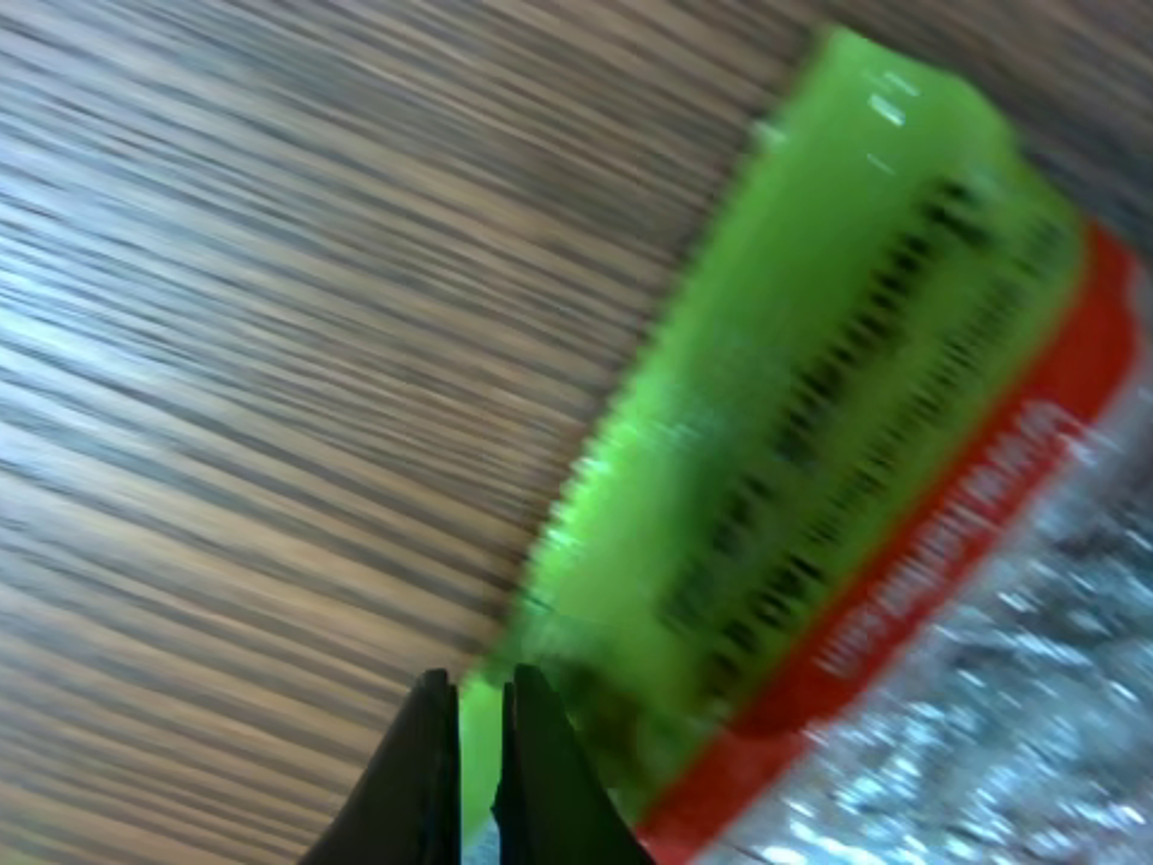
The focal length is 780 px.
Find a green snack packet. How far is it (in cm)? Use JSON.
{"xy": [901, 296], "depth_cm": 7.2}
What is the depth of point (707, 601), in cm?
8.3
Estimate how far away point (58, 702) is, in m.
0.120
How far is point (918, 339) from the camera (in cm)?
7.2
